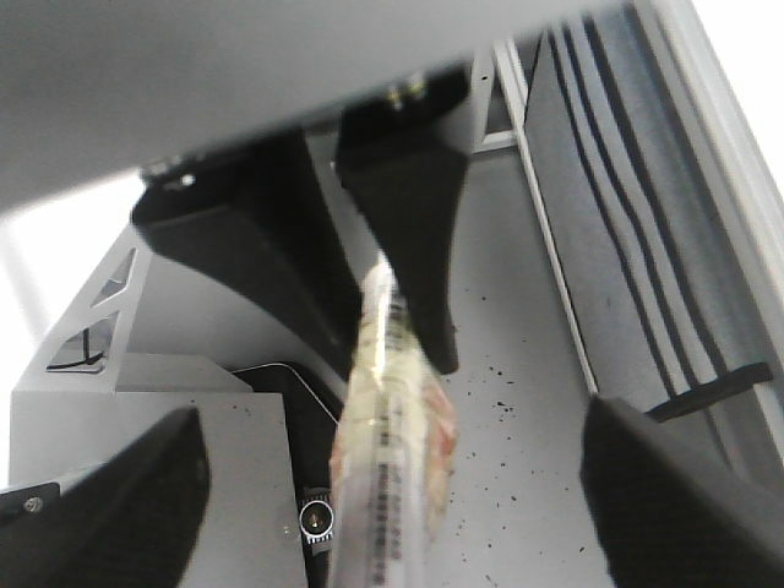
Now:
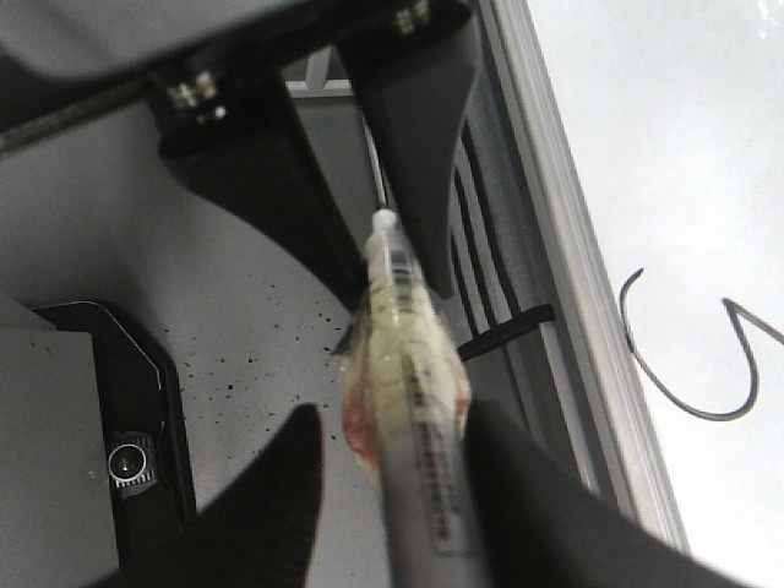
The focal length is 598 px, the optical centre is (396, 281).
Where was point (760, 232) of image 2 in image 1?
out of view
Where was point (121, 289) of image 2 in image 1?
[306, 350]
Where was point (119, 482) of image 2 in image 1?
[310, 537]
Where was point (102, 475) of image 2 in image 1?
[295, 531]
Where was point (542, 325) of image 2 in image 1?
[757, 386]
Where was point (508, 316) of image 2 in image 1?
[713, 376]
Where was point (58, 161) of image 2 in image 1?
hidden
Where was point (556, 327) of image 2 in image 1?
[774, 387]
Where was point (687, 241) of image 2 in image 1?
out of view
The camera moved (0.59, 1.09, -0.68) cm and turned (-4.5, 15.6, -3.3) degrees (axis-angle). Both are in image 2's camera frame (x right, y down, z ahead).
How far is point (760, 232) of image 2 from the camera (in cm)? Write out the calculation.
Match in image 1: out of view, so can't triangulate
Estimated depth ≈ 25.7 cm
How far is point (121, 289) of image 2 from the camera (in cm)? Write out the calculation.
Match in image 1: (306, 350)
Lens distortion: small
Without the rotation = (306, 350) rotated by (4.5, -15.6, 3.3) degrees = (126, 296)
Disparity in y = 296 − 289 = 7 px, too small to triangulate
Estimated depth ≈ 104.9 cm
